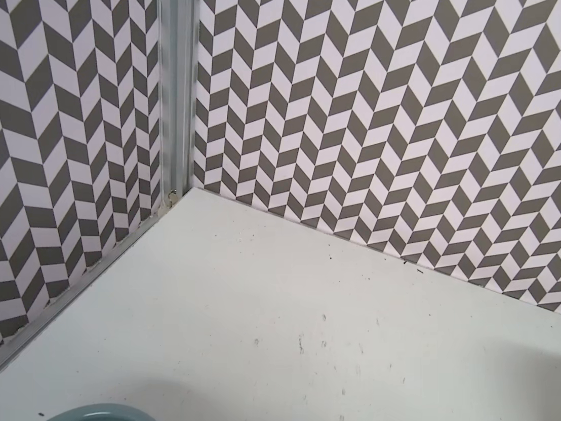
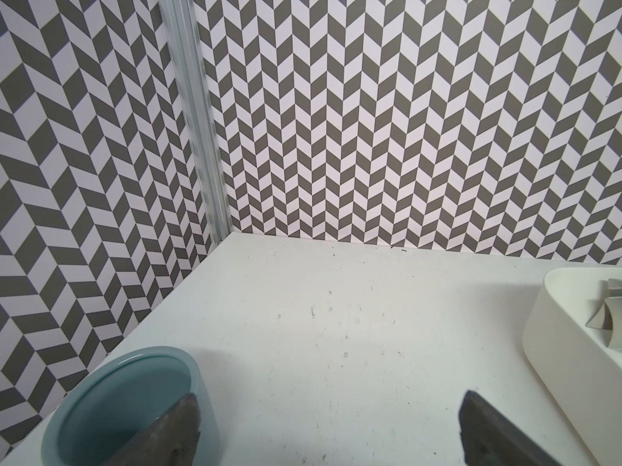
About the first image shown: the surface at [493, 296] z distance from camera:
44.3 cm
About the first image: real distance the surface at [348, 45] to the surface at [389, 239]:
24.4 cm
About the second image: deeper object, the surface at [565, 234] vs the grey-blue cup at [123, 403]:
the surface at [565, 234]
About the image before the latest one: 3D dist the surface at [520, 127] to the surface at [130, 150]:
45.3 cm
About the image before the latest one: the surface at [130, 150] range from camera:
40.9 cm
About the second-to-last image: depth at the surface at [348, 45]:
40.3 cm
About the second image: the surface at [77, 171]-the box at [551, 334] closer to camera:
the box at [551, 334]
